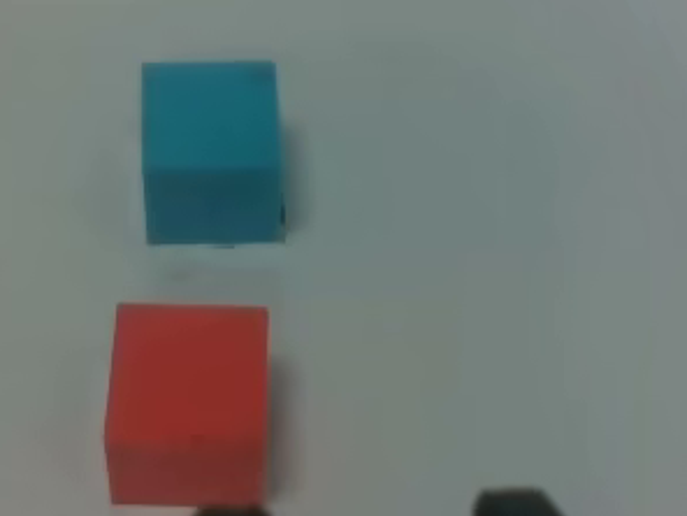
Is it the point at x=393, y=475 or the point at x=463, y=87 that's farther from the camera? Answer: point at x=463, y=87
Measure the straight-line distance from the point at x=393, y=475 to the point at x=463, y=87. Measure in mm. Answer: 149
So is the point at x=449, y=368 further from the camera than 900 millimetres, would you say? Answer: no
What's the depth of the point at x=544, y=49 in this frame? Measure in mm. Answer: 491
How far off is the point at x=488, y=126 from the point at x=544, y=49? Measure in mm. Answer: 43
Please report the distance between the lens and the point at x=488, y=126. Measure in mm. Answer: 467
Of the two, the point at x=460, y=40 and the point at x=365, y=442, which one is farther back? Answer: point at x=460, y=40
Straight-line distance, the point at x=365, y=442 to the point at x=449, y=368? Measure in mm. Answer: 35
